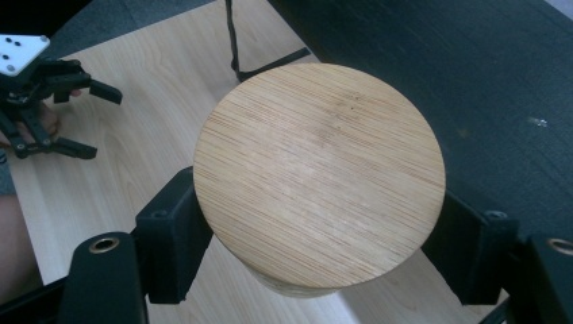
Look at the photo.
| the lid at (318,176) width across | 65 millimeters |
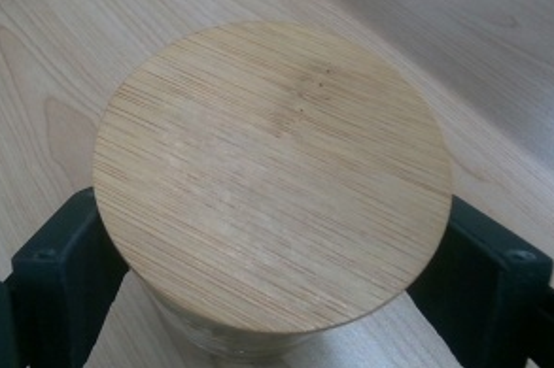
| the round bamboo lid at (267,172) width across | 67 millimeters |
